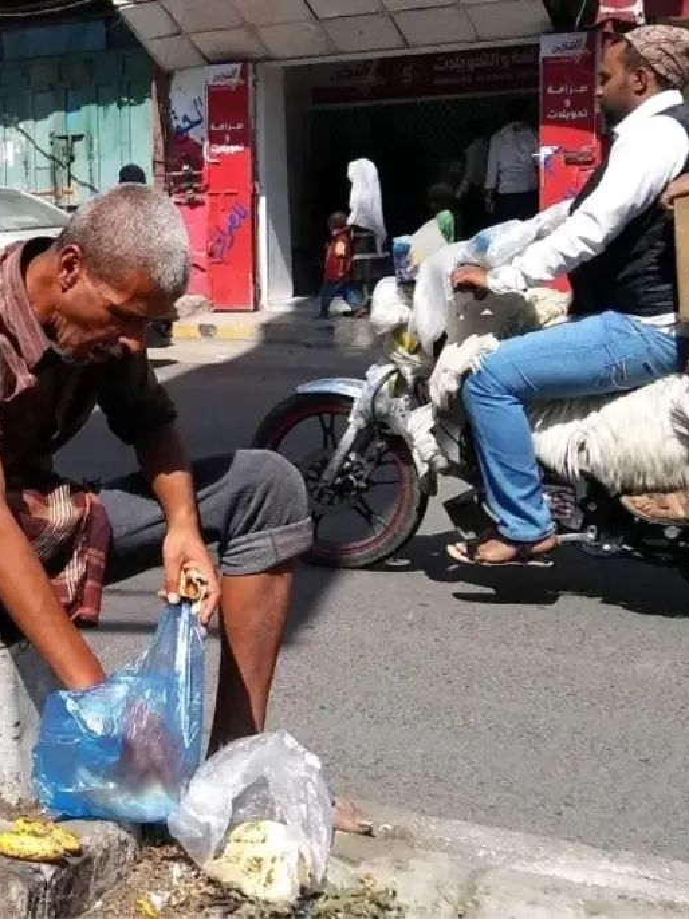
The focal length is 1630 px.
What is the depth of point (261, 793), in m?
3.115
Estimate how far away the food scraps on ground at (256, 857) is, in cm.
306.2
